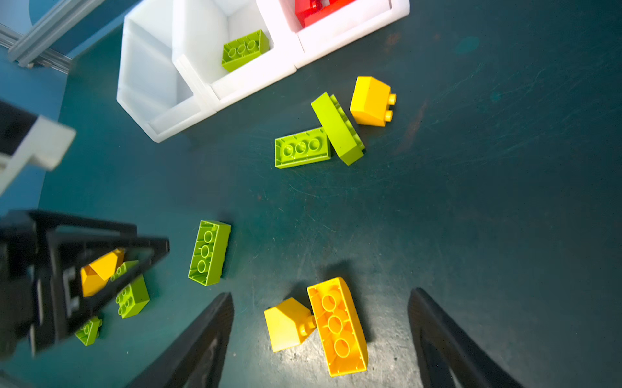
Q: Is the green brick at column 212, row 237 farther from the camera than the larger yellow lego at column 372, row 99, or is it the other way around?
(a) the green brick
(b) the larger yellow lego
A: (a)
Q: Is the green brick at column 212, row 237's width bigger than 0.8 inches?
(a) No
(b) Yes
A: (b)
